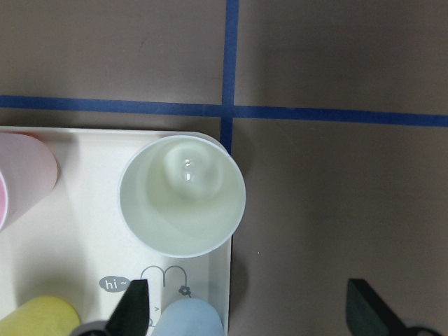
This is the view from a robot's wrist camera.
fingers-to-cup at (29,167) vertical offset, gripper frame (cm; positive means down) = -5.1
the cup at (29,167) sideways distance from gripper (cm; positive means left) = 15.0
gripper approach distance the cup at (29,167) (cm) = 7.0
